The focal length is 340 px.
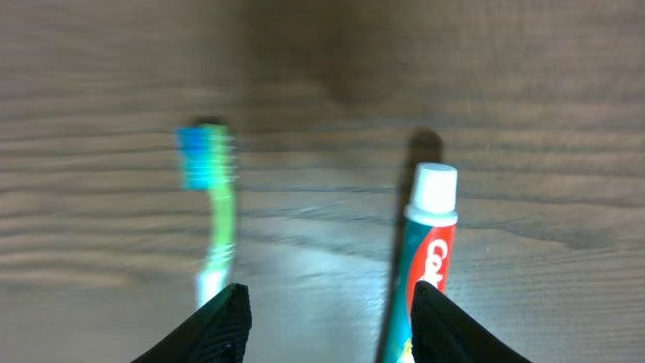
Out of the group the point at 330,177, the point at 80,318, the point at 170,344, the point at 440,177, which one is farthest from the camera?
the point at 80,318

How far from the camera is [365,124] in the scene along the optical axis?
156 mm

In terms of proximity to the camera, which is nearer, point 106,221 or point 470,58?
point 470,58

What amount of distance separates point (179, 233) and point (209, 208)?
0.02 m

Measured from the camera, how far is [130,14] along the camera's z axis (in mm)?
151

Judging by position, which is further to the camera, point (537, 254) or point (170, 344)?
point (537, 254)

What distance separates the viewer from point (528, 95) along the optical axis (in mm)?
149

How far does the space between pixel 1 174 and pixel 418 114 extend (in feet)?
0.69

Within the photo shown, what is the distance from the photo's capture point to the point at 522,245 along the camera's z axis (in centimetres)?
16.4

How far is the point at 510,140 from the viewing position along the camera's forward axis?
0.15m

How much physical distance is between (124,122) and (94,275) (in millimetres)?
86

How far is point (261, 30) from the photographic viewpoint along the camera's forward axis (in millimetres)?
150

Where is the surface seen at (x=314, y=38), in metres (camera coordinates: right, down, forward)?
(-0.003, -0.063, 0.149)

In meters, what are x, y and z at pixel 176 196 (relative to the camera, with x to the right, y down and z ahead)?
(-0.073, 0.008, 0.168)

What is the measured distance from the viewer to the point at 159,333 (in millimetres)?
187

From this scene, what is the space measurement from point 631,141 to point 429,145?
90 mm

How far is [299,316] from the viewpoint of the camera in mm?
179

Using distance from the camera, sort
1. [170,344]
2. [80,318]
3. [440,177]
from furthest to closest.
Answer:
1. [80,318]
2. [440,177]
3. [170,344]

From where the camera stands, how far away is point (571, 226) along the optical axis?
0.526ft

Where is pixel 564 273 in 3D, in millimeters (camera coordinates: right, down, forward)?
(120, 46, 166)

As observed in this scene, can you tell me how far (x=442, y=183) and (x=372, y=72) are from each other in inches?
2.27

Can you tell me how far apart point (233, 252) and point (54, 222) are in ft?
0.32
